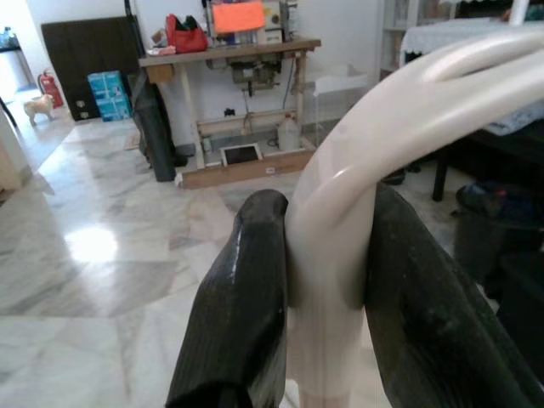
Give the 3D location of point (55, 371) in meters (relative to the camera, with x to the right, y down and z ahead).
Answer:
(-0.622, 0.495, 0.971)

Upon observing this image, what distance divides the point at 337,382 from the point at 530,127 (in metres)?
1.37

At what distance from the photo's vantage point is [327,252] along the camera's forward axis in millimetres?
71

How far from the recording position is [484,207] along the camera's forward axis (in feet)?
3.49

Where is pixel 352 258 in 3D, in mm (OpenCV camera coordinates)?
(17, 13, 72)

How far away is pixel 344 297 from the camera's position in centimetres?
7.8

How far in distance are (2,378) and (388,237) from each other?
50.88 inches

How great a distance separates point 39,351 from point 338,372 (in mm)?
1255

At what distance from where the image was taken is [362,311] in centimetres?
8.5

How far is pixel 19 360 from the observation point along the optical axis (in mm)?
1009

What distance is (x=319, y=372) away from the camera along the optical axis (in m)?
0.10

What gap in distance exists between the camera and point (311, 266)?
0.244ft

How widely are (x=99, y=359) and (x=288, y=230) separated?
45.35 inches

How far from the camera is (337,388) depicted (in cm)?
10.9

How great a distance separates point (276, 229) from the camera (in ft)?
0.25

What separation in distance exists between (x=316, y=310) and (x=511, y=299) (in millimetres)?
1060

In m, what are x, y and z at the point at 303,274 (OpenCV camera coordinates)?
(0.007, 0.017, 0.077)
